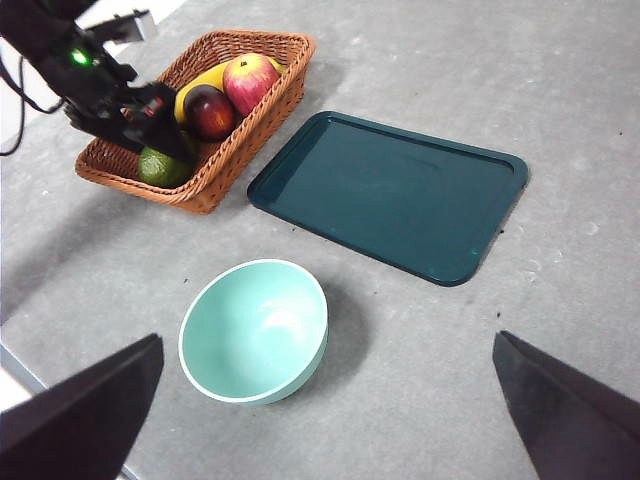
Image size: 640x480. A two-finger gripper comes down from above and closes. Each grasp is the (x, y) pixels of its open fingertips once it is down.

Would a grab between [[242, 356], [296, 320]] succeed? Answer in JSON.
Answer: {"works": false, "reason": "too_narrow"}

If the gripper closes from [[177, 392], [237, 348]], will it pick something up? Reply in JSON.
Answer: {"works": true}

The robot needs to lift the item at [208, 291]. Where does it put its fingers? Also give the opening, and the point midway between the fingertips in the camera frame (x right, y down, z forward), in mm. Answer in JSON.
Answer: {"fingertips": [[284, 315], [326, 265]], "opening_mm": 57, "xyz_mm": [-19, 44, 383]}

